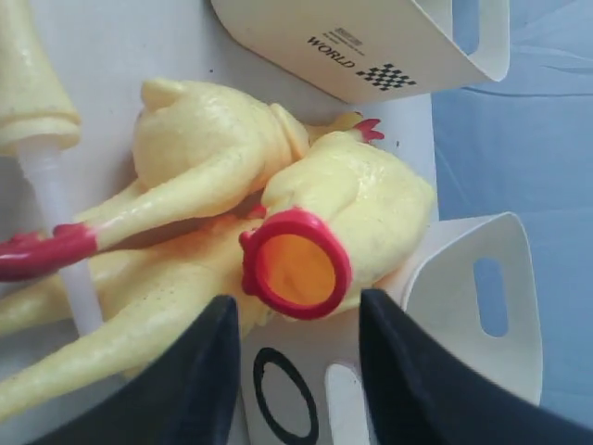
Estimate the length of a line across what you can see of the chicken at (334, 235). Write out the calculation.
Actual span ≈ 6.6 cm
Endpoints: (282, 171), (373, 282)
Apparent span = sqrt((373 - 282)^2 + (282 - 171)^2) = 144 px
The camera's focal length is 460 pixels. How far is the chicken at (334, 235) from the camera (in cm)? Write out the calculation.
Distance = focal length * actual span / apparent span = 460 * 6.6 / 144 = 21.1 cm
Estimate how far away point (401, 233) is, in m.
0.22
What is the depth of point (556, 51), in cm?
63.8
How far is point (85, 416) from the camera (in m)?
0.07
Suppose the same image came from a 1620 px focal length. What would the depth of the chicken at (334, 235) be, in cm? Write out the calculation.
Distance = focal length * actual span / apparent span = 1620 * 6.6 / 144 = 74.2 cm
